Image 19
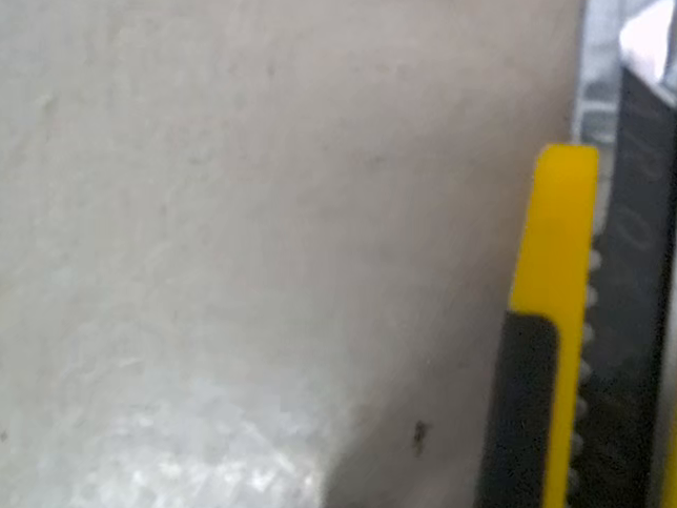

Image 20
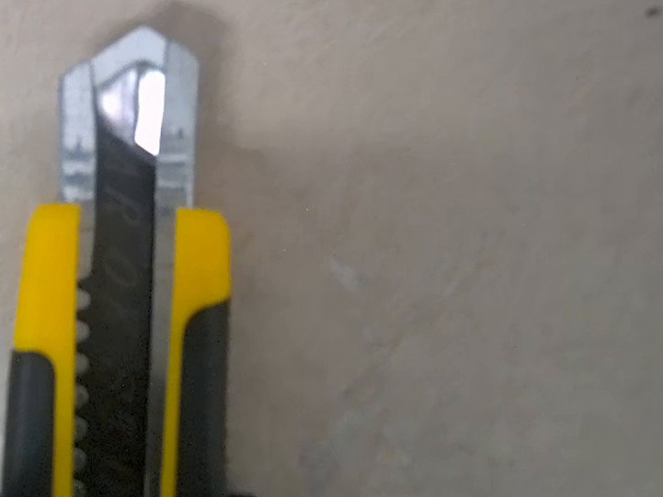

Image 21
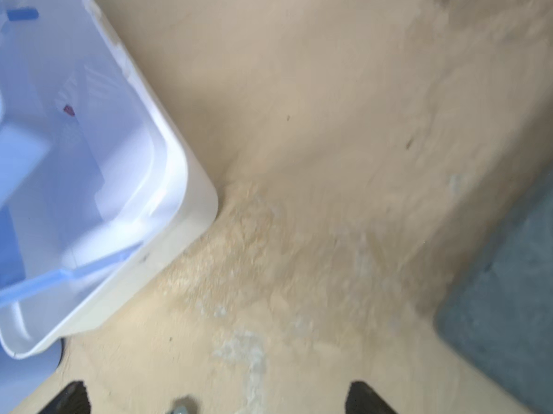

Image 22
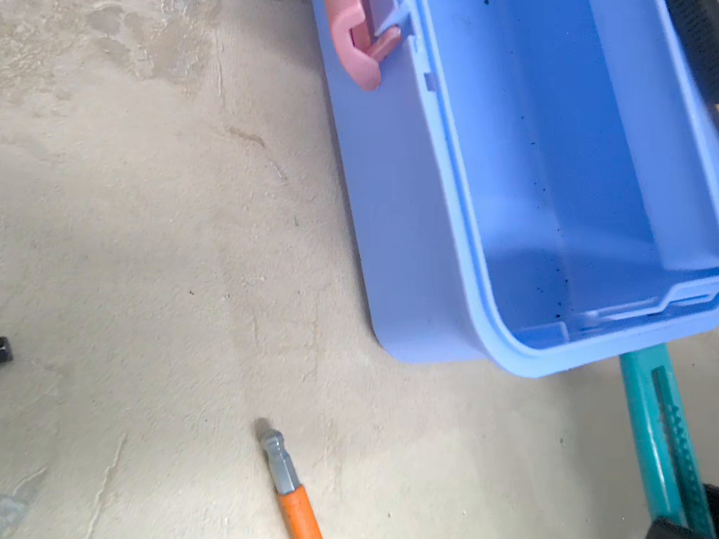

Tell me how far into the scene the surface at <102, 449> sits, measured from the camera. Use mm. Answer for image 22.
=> 156 mm
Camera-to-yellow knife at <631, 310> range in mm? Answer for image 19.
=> 81 mm
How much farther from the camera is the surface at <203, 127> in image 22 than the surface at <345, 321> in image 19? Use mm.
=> 104 mm
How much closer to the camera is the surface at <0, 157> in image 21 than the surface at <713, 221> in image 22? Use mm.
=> 103 mm
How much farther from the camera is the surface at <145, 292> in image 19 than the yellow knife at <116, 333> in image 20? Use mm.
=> 25 mm
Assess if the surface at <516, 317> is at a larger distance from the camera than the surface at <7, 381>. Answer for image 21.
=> no
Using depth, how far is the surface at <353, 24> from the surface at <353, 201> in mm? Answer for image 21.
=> 99 mm
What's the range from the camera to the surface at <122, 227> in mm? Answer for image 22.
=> 177 mm
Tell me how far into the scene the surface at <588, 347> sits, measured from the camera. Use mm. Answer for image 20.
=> 112 mm
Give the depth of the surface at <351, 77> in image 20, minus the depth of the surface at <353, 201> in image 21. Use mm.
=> -80 mm
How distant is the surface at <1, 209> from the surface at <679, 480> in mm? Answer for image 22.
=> 282 mm
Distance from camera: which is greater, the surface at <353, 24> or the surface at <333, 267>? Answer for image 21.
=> the surface at <353, 24>
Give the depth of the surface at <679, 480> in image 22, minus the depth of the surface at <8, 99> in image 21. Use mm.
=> 132 mm
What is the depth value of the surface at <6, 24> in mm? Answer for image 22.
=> 172 mm
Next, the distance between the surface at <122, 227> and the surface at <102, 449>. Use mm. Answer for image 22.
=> 77 mm
